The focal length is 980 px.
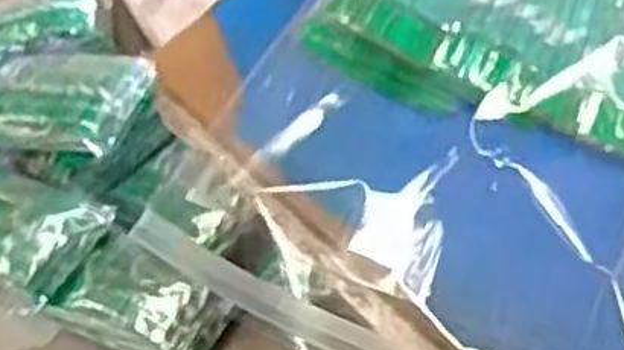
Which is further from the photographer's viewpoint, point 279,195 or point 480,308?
point 279,195

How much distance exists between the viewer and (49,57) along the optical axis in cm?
153.0

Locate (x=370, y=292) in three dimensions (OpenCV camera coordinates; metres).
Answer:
(0.032, 0.063, 0.519)

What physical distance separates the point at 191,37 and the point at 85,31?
1.03 metres

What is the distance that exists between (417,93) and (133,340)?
850mm

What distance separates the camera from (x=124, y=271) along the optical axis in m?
1.32

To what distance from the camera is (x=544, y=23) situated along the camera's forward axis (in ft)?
1.79

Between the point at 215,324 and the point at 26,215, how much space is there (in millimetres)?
297

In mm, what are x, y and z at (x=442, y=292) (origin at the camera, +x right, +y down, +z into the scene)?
(67, 60, 495)

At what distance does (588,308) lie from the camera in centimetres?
47.1

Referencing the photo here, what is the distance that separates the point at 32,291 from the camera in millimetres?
1339

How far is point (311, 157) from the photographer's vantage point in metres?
0.54

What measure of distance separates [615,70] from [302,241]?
19.7 centimetres

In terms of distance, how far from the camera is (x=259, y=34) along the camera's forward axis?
22.81 inches

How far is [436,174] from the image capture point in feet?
1.71

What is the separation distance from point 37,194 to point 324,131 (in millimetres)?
934

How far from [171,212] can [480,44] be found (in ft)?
2.77

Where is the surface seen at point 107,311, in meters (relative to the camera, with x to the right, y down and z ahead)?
(-0.264, 0.177, 1.308)

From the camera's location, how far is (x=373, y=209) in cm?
52.1
